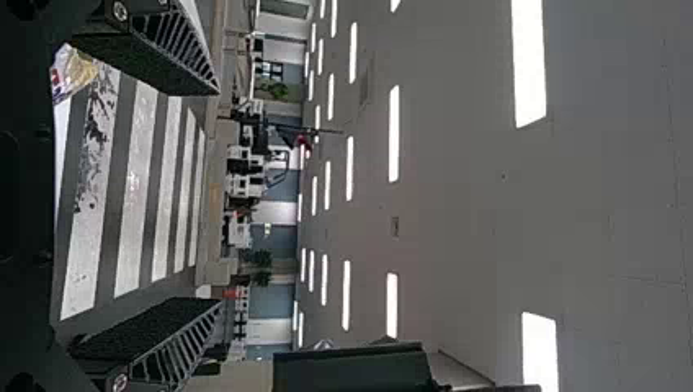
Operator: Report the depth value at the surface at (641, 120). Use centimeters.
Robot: 152.6
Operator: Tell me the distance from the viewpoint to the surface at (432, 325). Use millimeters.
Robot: 3351
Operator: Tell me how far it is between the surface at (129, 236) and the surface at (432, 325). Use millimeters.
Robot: 2803
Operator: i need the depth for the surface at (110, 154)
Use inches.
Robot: 98.6
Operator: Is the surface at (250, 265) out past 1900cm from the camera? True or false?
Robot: False
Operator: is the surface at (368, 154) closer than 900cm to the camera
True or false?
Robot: True
